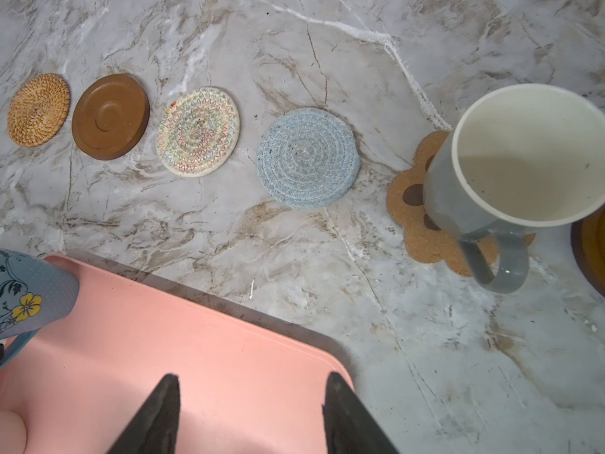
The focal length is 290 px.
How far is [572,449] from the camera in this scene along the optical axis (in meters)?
0.259

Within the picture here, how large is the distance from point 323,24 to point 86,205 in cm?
35.4

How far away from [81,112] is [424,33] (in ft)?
1.380

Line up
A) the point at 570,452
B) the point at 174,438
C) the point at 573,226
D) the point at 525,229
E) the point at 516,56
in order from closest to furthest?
the point at 174,438, the point at 525,229, the point at 570,452, the point at 573,226, the point at 516,56

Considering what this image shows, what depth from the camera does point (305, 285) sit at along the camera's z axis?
0.294 meters

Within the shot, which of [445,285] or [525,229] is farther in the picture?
[445,285]

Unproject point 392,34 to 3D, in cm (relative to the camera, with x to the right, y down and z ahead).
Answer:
(9.4, -19.7, 33.9)

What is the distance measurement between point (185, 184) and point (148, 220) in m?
0.059

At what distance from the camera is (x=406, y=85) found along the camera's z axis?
0.326 m

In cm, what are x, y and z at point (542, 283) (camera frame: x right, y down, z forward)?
(19.3, 4.4, 28.2)

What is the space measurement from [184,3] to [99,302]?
1.249ft

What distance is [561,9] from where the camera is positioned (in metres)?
0.329

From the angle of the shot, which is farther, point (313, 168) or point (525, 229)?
point (313, 168)

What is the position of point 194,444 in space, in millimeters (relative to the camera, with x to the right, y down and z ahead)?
(-104, 194, 270)

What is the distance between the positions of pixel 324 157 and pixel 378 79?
0.327 ft

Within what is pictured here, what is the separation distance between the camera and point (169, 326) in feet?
0.960

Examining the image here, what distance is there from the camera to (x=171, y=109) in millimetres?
337

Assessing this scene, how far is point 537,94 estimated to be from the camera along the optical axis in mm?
203

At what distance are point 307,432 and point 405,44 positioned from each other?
374 millimetres

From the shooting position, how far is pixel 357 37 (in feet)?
1.121

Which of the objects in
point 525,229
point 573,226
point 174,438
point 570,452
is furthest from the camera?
point 573,226

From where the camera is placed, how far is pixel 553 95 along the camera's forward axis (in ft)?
0.657
